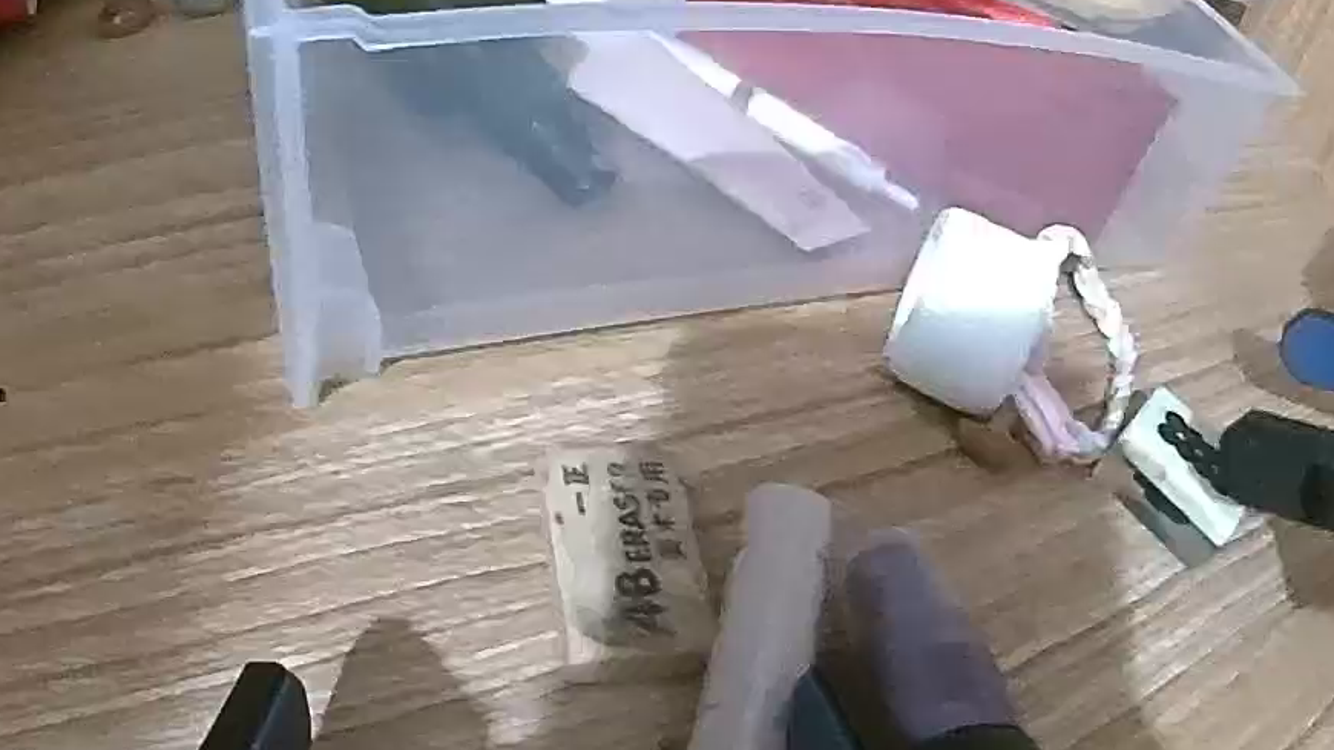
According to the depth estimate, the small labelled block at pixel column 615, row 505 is 15 cm from the camera.
